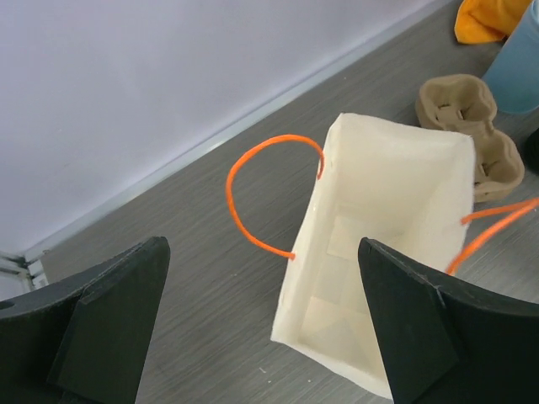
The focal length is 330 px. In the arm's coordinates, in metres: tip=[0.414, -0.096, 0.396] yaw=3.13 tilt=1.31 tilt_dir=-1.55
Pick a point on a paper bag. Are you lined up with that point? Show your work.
Paper bag: at (393, 185)
Where the gripper would land if it went straight down: (286, 290)
Gap right in the picture ≈ 0.119 m
Gap up in the picture ≈ 0.131 m
Picture right, in the arm's axes = (cos(yaw), sin(yaw)) = (cos(3.13), sin(3.13)) = (-1.000, 0.012)
Picture up, in the arm's axes = (-sin(yaw), cos(yaw)) = (-0.012, -1.000)
Move = gap right * picture right + gap up * picture up = 0.119 * (-1.000, 0.012) + 0.131 * (-0.012, -1.000) = (-0.121, -0.130) m
Target = tip + move = (0.414, -0.096) + (-0.121, -0.130) = (0.293, -0.226) m
Length of the move = sqrt((-0.121)^2 + (-0.130)^2) = 0.178 m
Lined up (within 0.02 m)? 0.178 >= 0.02, so no
